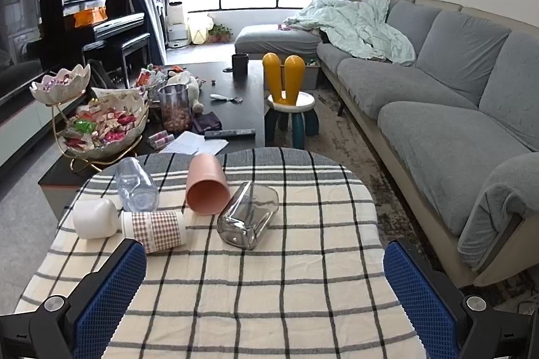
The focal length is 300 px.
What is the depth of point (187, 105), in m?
0.921
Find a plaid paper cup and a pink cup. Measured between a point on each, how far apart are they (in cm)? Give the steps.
Plaid paper cup: pixel (153, 229), depth ≈ 38.4 cm
Pink cup: pixel (207, 186), depth ≈ 48.6 cm
Offset across the image ≈ 7.9 cm
Depth offset = 48.6 - 38.4 = 10.2 cm
Straight-line distance = √(offset across the image² + depth offset²) = √(7.9² + 10.2²) = 12.9 cm
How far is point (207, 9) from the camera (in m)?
4.326
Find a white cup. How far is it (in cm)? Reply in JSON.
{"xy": [96, 219], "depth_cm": 40.2}
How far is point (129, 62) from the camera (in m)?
2.767
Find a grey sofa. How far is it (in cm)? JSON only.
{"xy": [475, 117], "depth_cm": 104.1}
